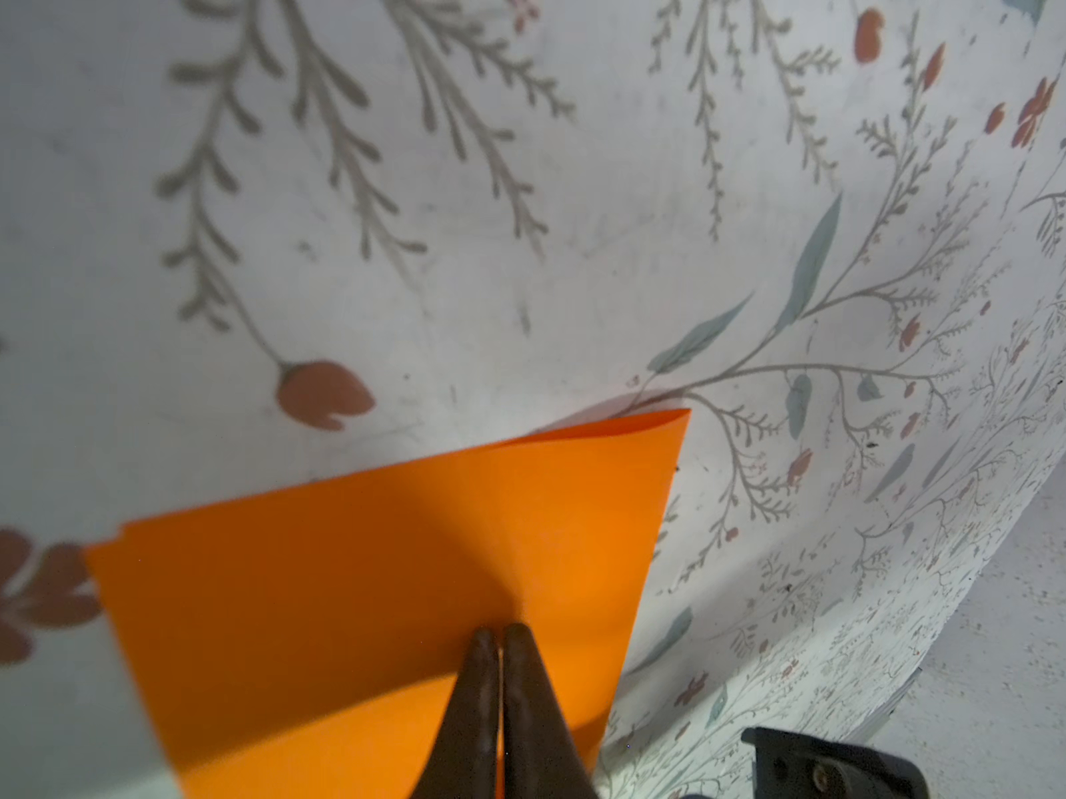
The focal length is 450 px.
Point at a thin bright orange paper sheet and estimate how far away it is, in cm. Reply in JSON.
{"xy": [297, 608], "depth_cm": 6.9}
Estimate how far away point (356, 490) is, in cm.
6.6
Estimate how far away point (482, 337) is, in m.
0.066
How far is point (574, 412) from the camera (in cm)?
8.2
